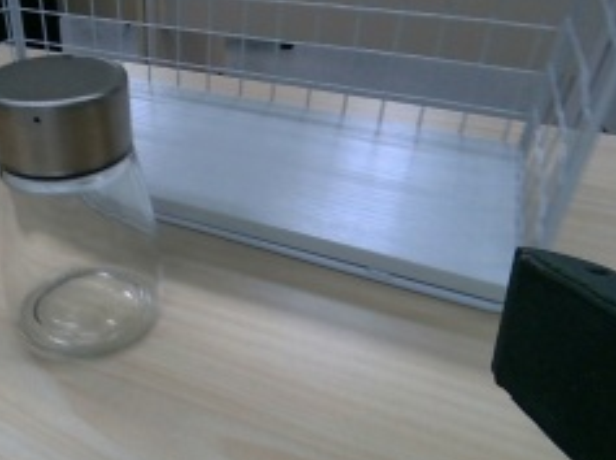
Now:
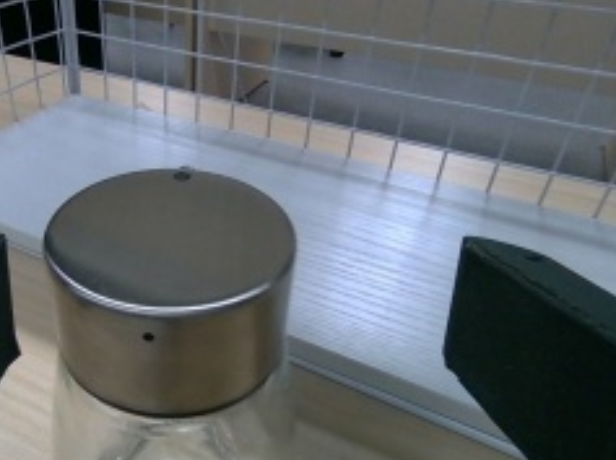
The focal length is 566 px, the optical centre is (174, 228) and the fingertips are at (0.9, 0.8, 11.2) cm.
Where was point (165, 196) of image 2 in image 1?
[55, 64]
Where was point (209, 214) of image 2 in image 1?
[78, 69]
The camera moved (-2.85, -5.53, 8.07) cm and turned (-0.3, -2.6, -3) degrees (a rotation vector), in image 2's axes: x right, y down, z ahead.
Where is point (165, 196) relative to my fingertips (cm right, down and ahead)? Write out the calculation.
Same point in image 1: (55, 64)
Lens distortion: small
Without the rotation = (55, 64) rotated by (0.3, 2.6, 3) degrees = (90, 57)
Disparity in y = 57 - 196 = -139 px
Pixels from centre = 57 - 228 = -171 px
Depth = (focal length * move down - pixels from centre * move ahead) / disparity = (566 * (-5.53) - (-171) * 8.07) / (-139) = (-3129.98 - (-1379.97)) / (-139) = -1750.01 / (-139) = 12.6 cm
Right of the camera = (x - centre x) * depth / focal length = (165 - 174) * 12.6 / 566 = -0.2 cm
Down from the camera = (y - centre y) * depth / focal length = (196 - 228) * 12.6 / 566 = -0.7 cm
From the fingertips = (right, down, depth) - fingertips = (-0.2, -0.7, 12.6) - (0.9, 0.8, 11.2) = (-1.1, -1.5, 1.4) cm
Between the fingers? no
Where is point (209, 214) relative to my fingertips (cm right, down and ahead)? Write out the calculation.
Same point in image 1: (78, 69)
Lens distortion: small
Without the rotation = (78, 69) rotated by (0.3, 2.6, 3) degrees = (113, 63)
Disparity in y = 63 - 214 = -151 px
Pixels from centre = 63 - 228 = -165 px
Depth = (focal length * move down - pixels from centre * move ahead) / disparity = (566 * (-5.53) - (-165) * 8.07) / (-151) = (-3129.98 - (-1331.55)) / (-151) = -1798.43 / (-151) = 11.9 cm
Right of the camera = (x - centre x) * depth / focal length = (209 - 174) * 11.9 / 566 = 0.7 cm
Down from the camera = (y - centre y) * depth / focal length = (214 - 228) * 11.9 / 566 = -0.3 cm
From the fingertips = (right, down, depth) - fingertips = (0.7, -0.3, 11.9) - (0.9, 0.8, 11.2) = (-0.2, -1.1, 0.7) cm
Between the fingers? maybe
